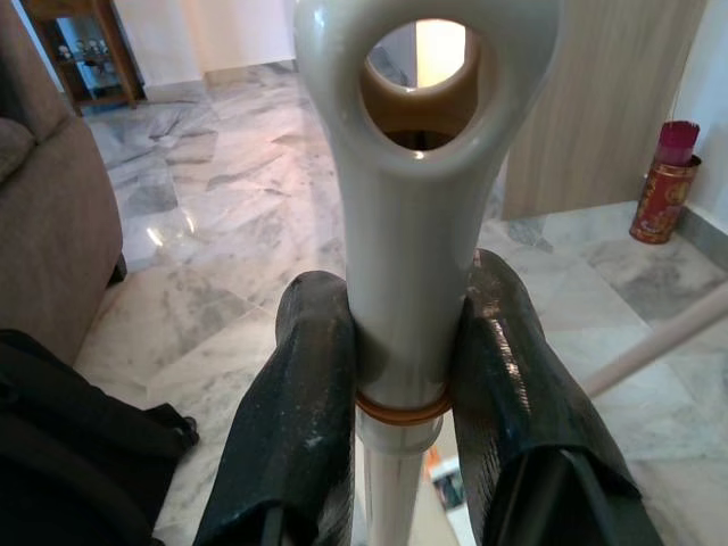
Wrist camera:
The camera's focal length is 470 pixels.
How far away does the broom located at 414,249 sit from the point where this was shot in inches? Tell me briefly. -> Somewhere near 2.6 inches.
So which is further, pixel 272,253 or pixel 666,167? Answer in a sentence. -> Pixel 272,253, it's more distant.
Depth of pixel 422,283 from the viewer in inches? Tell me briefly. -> Roughly 2.8 inches from the viewpoint.
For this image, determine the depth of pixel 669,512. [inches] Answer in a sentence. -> Pixel 669,512 sits about 29.6 inches away.
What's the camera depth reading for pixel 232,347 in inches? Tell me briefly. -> 42.3 inches, roughly.
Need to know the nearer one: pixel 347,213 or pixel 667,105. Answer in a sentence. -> Pixel 347,213 is in front.
